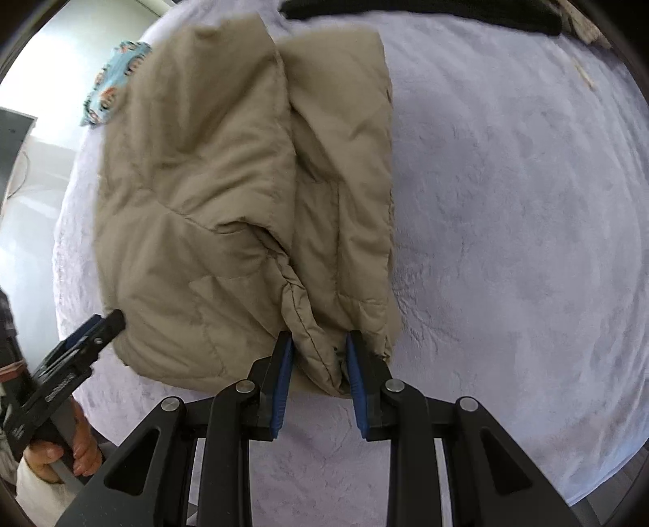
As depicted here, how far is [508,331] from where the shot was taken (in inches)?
5.53

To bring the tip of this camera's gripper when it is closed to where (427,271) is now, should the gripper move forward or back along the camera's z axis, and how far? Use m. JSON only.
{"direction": "forward", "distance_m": 0.034}

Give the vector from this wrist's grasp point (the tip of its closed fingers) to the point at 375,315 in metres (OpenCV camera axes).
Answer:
(0.024, -0.020, -0.019)

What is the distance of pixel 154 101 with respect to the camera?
111mm

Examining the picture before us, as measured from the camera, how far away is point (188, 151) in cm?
11.5

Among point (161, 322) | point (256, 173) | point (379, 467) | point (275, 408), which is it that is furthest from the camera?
point (379, 467)

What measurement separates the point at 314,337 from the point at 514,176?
20.0 cm

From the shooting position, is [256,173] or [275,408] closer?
[275,408]

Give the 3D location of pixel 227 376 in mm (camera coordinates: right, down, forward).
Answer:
(-49, 54, 121)

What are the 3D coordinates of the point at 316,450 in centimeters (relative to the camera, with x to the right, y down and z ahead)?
(-0.2, 14.2, 17.1)

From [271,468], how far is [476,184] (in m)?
0.301

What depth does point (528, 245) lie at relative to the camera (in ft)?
0.462

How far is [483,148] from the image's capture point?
0.156 metres

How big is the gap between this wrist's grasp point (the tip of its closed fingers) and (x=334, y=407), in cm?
7.4

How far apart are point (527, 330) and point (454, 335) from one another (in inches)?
2.54

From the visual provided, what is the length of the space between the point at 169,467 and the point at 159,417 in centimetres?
2.0

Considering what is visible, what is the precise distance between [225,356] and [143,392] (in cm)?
23.9

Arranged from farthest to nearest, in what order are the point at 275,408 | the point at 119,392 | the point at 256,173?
1. the point at 119,392
2. the point at 256,173
3. the point at 275,408

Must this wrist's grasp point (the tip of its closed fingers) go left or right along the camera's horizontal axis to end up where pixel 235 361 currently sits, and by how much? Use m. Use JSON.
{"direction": "left", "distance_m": 0.044}

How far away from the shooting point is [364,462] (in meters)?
0.159

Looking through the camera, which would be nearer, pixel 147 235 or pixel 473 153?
pixel 147 235

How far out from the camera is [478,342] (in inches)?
5.79

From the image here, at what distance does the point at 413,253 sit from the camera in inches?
6.59

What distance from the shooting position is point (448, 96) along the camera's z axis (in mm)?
166

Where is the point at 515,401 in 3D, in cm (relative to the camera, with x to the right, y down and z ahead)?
(15.2, 9.6, 13.0)

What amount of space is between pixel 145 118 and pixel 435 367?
0.267m
